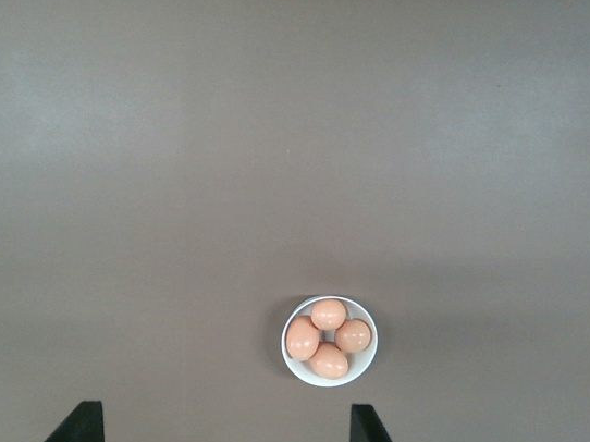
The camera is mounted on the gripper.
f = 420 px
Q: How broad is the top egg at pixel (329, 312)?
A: Probably around 4.3 centimetres.
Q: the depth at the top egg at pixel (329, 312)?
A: I'd say 50.3 centimetres.
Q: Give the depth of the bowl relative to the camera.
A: Looks like 54.0 centimetres.
